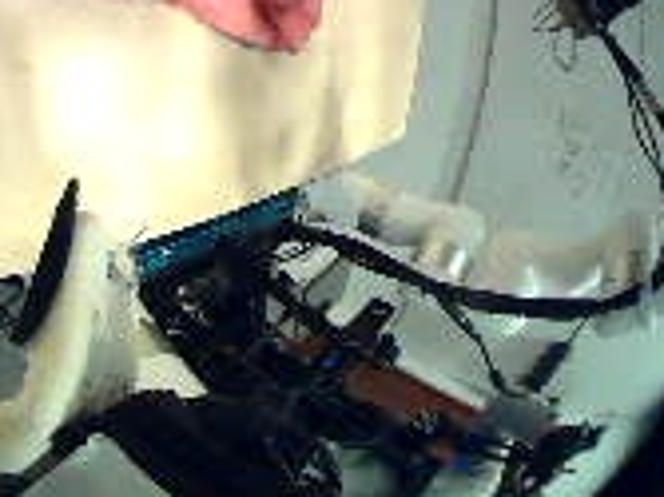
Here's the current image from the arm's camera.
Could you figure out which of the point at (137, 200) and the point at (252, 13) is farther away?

point at (137, 200)

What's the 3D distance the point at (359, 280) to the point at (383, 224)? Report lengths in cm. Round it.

121

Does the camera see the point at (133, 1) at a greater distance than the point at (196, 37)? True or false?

False

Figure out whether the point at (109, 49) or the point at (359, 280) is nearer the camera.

point at (109, 49)

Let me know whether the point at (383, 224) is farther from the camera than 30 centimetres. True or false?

True

